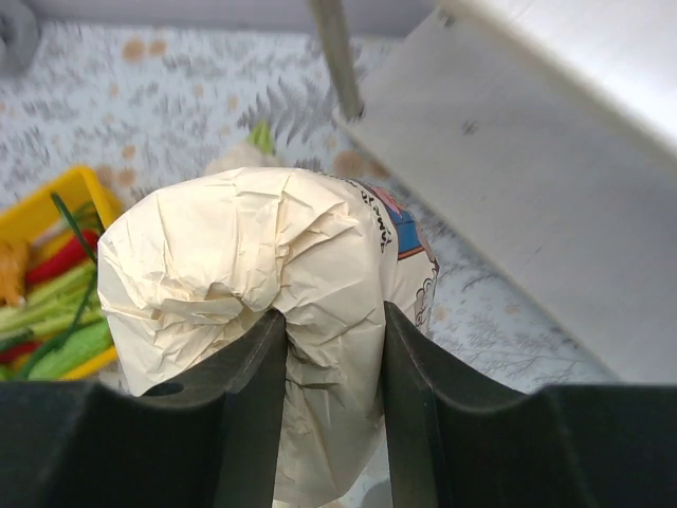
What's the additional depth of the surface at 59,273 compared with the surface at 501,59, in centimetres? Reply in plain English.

Along the optical axis, the surface at 59,273 is offset behind the surface at 501,59 by 9.9 cm.

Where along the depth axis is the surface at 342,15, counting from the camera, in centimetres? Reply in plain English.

The surface at 342,15 appears at a camera distance of 31.9 cm.

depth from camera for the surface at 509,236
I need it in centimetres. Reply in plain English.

The z-distance from the camera to the surface at 509,236 is 41.7 cm.

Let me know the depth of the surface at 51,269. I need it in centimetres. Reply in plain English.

The camera sees the surface at 51,269 at a depth of 54.5 cm.

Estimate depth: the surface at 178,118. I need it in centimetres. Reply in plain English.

The camera's distance to the surface at 178,118 comes out to 58.4 cm.

